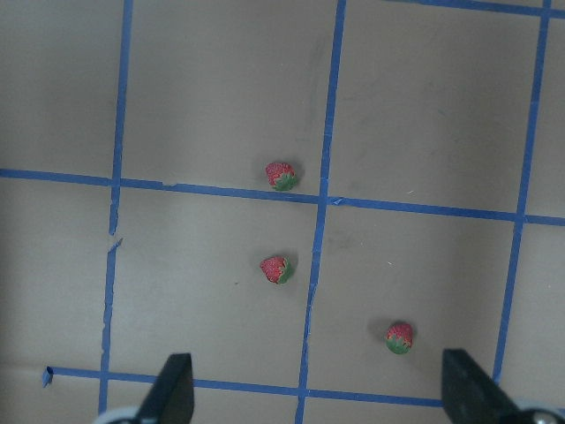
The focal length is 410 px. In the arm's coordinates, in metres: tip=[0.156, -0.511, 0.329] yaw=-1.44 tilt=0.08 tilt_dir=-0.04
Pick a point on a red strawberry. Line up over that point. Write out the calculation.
Red strawberry: pixel (281, 176)
Where the gripper would land: (293, 255)
Error right in the picture ≈ -0.012 m
Error up in the picture ≈ 0.093 m
Picture right, in the arm's axes = (cos(yaw), sin(yaw)) = (cos(-1.44), sin(-1.44)) = (0.130, -0.991)
Picture up, in the arm's axes = (-sin(yaw), cos(yaw)) = (0.991, 0.130)
Move = error right × picture right + error up × picture up = -0.012 × (0.130, -0.991) + 0.093 × (0.991, 0.130) = (0.091, 0.024) m
Target = tip + move = (0.156, -0.511) + (0.091, 0.024) = (0.247, -0.487) m
Distance to move = √(0.091² + 0.024²) = 0.094 m
Lined up to begin with (within 0.02 m)? 0.094 ≥ 0.02, so no
